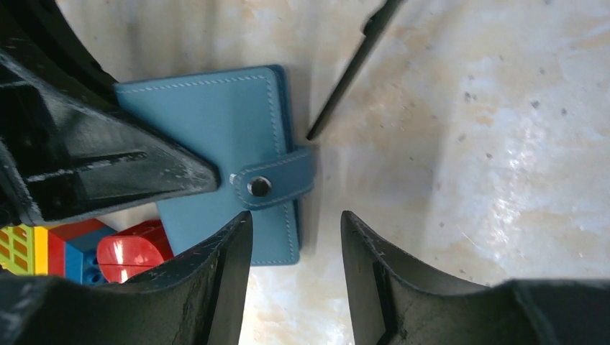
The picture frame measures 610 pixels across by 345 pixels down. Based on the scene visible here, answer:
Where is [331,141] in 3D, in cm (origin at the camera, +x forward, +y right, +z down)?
(15.9, 1.4, -1.7)

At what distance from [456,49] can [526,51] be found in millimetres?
25

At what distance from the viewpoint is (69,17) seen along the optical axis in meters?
0.213

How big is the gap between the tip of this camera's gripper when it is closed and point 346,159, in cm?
3.9

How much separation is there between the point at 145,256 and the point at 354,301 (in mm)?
137

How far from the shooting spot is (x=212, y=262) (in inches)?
3.36

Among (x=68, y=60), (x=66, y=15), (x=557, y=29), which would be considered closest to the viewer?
(x=557, y=29)

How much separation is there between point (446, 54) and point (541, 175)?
0.210 feet

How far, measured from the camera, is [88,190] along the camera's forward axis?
0.147 metres

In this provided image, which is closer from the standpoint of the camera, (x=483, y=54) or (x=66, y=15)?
(x=483, y=54)

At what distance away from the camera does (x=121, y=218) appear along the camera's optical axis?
237 mm

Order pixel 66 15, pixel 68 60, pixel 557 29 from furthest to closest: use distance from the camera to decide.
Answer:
pixel 66 15, pixel 68 60, pixel 557 29

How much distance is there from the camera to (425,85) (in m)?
0.137

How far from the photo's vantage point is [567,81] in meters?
0.118

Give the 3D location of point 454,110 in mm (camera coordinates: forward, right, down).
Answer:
(135, 65, -28)

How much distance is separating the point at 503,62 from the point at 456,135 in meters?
0.034

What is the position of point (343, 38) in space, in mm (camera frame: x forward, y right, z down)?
(147, 18, -64)

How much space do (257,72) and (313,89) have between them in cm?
3.4

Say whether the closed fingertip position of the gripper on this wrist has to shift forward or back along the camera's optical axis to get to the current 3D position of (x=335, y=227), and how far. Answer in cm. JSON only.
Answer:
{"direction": "forward", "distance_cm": 2.0}

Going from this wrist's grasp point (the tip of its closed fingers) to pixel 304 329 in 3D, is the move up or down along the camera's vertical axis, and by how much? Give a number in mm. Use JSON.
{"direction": "down", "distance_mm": 76}

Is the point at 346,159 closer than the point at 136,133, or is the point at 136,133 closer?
the point at 136,133

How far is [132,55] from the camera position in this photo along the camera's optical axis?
7.82 inches

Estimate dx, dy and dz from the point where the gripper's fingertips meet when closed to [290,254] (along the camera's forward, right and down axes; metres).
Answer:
(0.018, -0.004, 0.022)

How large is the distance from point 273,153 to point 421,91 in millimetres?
73

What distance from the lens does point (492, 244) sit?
140 millimetres

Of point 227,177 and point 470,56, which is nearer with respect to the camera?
point 470,56

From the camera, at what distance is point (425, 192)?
147mm
